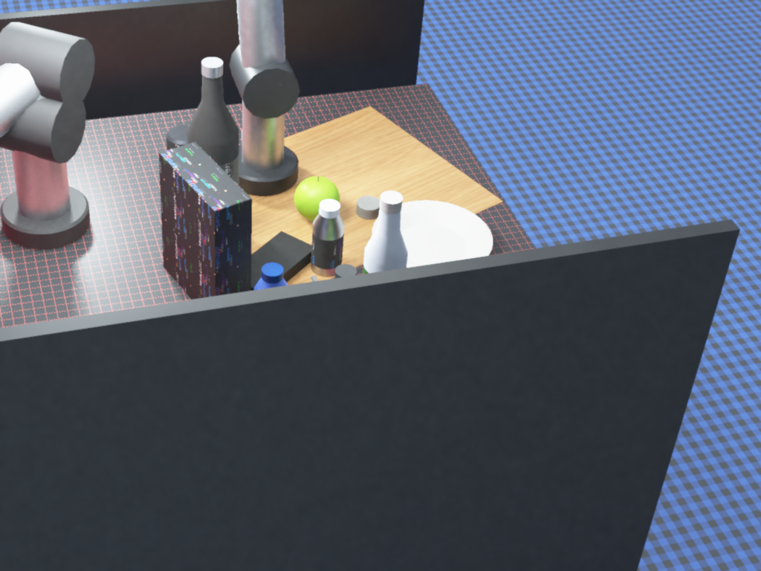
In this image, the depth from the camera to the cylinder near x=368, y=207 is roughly 7.0 ft.
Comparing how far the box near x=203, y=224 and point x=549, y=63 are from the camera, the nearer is the box near x=203, y=224.
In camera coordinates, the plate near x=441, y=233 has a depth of 6.9 ft.
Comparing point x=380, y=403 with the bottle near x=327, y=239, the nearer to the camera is point x=380, y=403.
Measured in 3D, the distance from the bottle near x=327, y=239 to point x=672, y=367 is 1.8 ft.
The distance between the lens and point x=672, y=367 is 5.5 ft.
